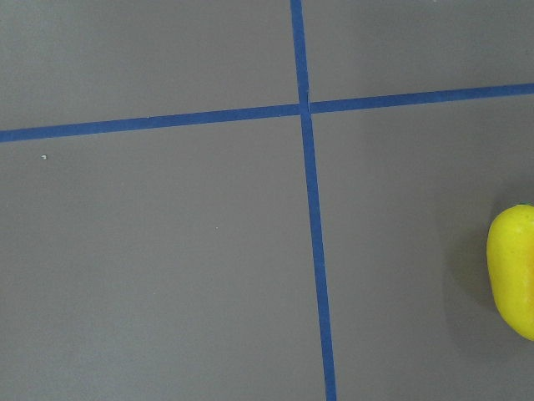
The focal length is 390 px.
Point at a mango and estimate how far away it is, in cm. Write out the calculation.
Pixel: (517, 280)
Opposite edges: (510, 208), (510, 326)
Size in the image = 326 - 208 = 118 px
Real size ≈ 9.8 cm
Depth = focal length × real size / size in the image = 390 × 9.8 / 118 = 32.4 cm
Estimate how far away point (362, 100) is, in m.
0.362
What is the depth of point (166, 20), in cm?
35.4
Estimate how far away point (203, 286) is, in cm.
36.3
